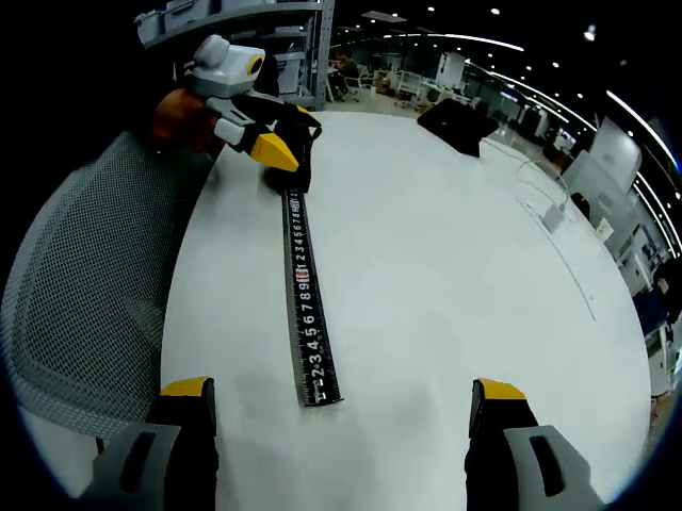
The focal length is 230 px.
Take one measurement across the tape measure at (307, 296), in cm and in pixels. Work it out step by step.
Actual span: about 2.5 cm
Opposite edges: (288, 300), (320, 294)
Span in pixels = sqrt((320 - 288)^2 + (300 - 294)^2) = 33 px
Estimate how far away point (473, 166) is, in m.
0.393
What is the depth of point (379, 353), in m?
0.161
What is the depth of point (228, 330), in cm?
15.8
